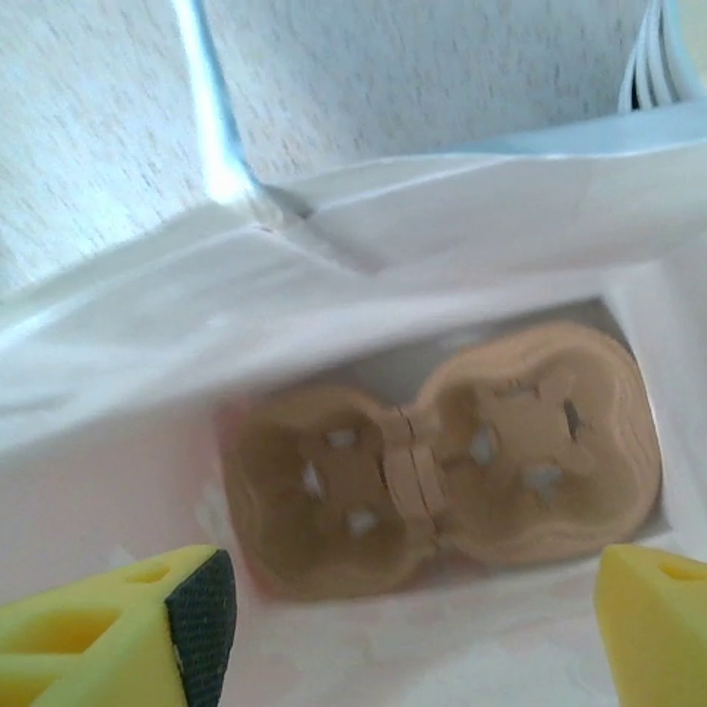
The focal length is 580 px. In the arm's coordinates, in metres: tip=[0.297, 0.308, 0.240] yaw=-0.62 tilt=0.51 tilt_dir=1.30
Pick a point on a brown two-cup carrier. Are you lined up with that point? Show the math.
Brown two-cup carrier: at (438, 457)
Where the gripper would land: (486, 431)
Error right in the picture: about -0.021 m
Error up in the picture: about -0.009 m
Picture right, in the arm's axes = (cos(yaw), sin(yaw)) = (cos(-0.62), sin(-0.62)) = (0.814, -0.581)
Picture up, in the arm's axes = (-sin(yaw), cos(yaw)) = (0.581, 0.814)
Move = error right * picture right + error up * picture up = -0.021 * (0.814, -0.581) + (-0.009) * (0.581, 0.814) = (-0.022, 0.005) m
Target = tip + move = (0.297, 0.308) + (-0.022, 0.005) = (0.275, 0.313) m
Length of the move = sqrt((-0.022)^2 + 0.005^2) = 0.023 m
Lined up (within 0.02 m)? 0.023 >= 0.02, so no
